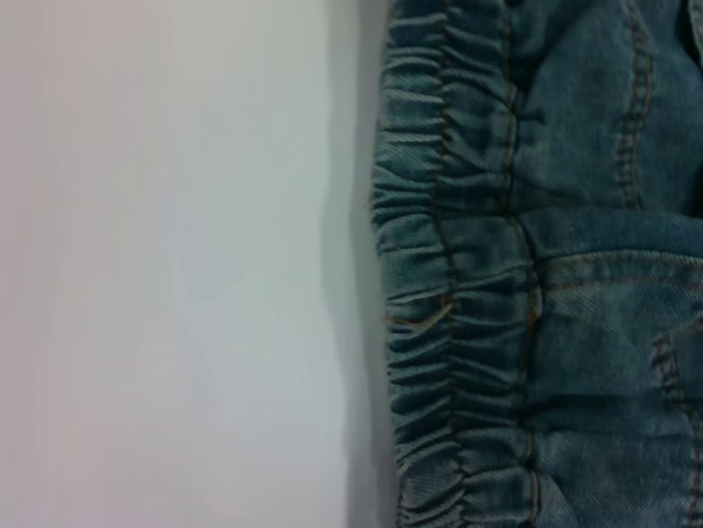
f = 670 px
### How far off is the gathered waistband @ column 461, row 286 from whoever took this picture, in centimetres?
19.0

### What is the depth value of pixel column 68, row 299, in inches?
6.2

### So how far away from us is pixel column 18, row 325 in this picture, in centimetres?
15.2

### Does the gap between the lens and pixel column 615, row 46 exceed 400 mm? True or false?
False.

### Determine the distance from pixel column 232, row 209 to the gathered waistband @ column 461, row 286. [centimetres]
6.8

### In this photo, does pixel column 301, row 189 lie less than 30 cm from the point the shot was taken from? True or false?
True.

